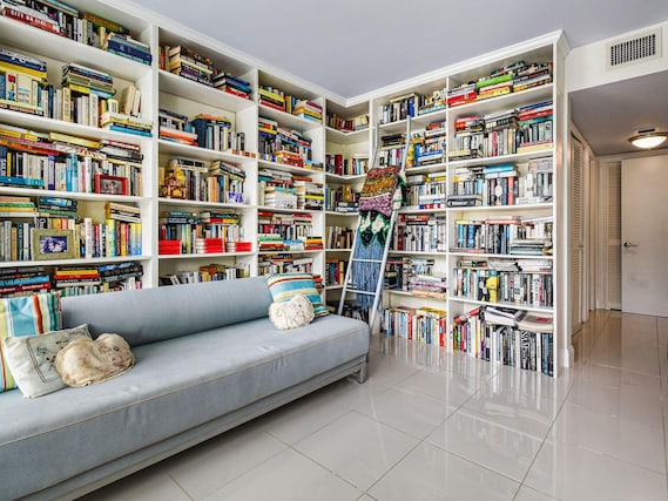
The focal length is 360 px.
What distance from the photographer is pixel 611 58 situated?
264cm

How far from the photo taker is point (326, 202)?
3.99 metres

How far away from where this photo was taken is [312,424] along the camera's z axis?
2.01 meters

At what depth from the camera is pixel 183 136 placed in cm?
279

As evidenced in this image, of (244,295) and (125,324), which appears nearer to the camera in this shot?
(125,324)

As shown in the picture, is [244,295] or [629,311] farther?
[629,311]

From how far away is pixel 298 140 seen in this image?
3751 millimetres

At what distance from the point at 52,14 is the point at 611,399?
4189 millimetres

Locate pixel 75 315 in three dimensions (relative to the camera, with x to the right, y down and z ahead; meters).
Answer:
(-1.25, 0.31, 1.81)

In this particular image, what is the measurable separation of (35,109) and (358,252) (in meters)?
2.63

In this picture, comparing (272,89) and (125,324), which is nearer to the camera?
(125,324)

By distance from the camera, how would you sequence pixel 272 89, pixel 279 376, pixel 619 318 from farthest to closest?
pixel 619 318, pixel 272 89, pixel 279 376

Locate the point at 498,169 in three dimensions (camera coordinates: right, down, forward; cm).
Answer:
(142, -70, 307)

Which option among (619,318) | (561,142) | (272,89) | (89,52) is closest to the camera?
(89,52)

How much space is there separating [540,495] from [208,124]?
3150mm

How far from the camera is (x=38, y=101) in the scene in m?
2.22

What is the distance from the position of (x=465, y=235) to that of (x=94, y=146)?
297 cm

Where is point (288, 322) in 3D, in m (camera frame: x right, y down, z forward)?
(-0.29, 0.46, 2.35)

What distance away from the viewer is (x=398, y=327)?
3.76 meters

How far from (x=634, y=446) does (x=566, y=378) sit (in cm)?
92

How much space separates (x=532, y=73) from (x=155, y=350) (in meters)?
3.27

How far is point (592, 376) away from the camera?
2651mm

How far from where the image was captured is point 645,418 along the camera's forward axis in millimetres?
2008
